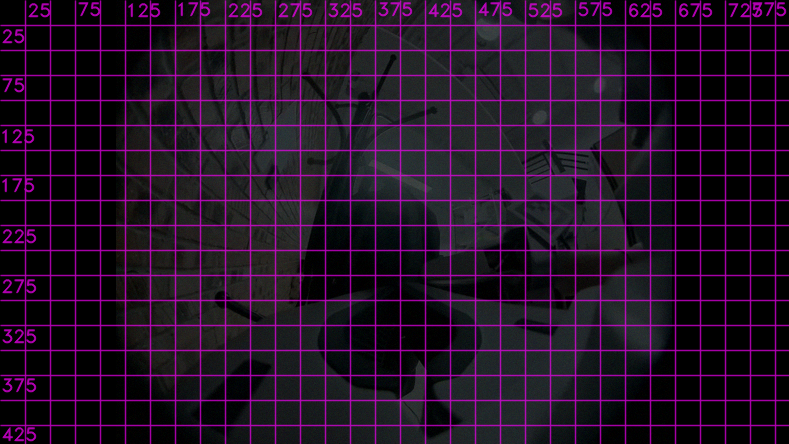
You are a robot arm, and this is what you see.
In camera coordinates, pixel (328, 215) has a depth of 20.6 cm.
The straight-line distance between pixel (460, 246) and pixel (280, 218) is 179.2 cm.
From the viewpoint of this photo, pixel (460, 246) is 155.5 cm away.
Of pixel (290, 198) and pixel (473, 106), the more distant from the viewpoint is pixel (473, 106).
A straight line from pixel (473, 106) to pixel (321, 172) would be 217.2 cm long.
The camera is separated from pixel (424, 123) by 145.8 cm.
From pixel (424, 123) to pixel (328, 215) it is 182.8 cm.
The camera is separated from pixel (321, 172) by 179.1 cm.
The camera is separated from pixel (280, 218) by 70.5 cm.
